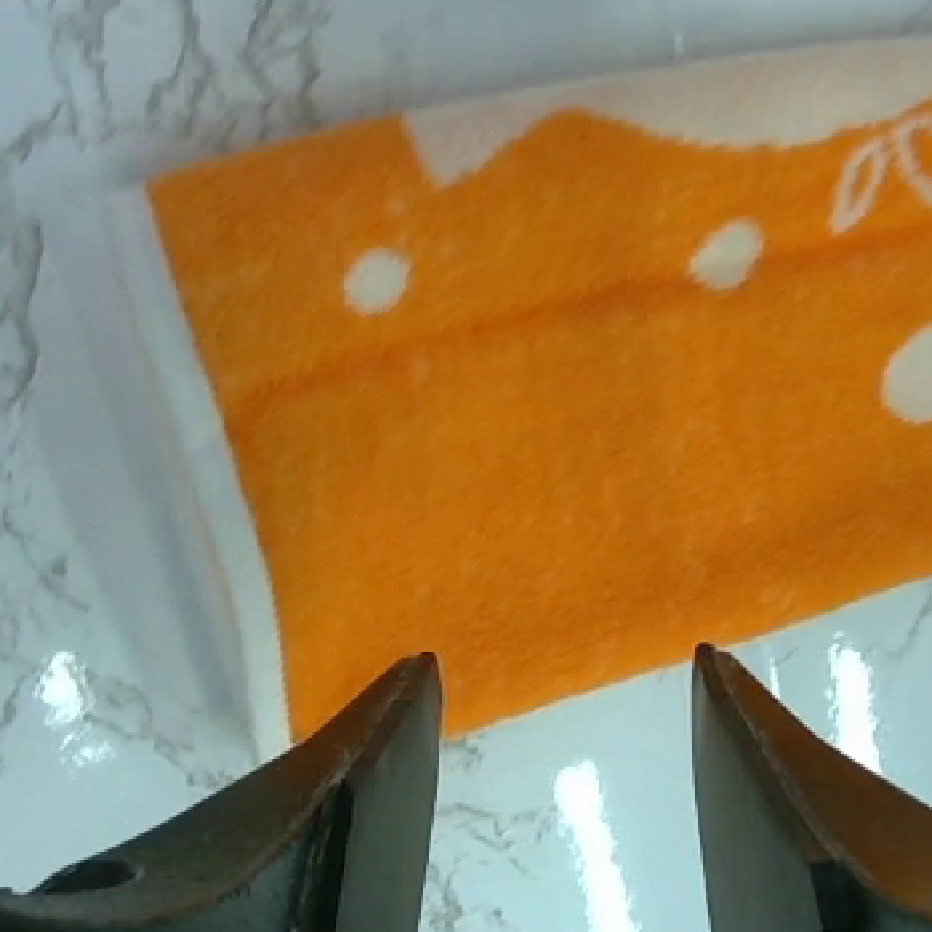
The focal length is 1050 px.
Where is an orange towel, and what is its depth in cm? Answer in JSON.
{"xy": [605, 374], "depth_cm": 20.8}
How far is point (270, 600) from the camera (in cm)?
21.4
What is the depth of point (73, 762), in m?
0.21
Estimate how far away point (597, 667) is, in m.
0.23
